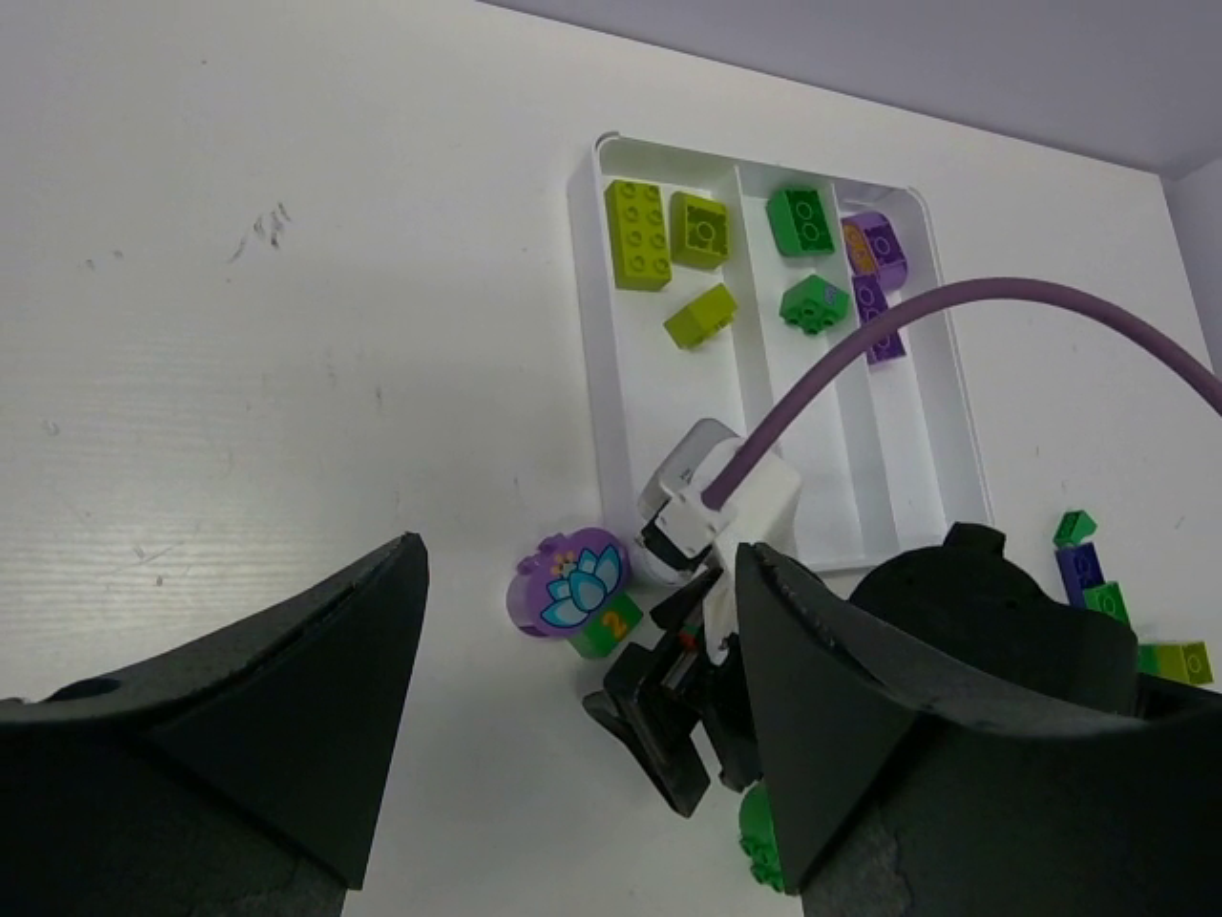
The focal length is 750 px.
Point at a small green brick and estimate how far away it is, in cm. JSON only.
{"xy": [715, 306], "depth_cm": 45.0}
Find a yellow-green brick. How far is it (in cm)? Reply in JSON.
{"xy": [634, 201], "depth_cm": 45.7}
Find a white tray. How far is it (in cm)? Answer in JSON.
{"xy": [884, 457], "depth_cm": 52.2}
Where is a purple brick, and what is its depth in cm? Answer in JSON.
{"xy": [1079, 562], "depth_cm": 57.0}
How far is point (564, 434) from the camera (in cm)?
43.0
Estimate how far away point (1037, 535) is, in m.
0.575
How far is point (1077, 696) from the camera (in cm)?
17.6
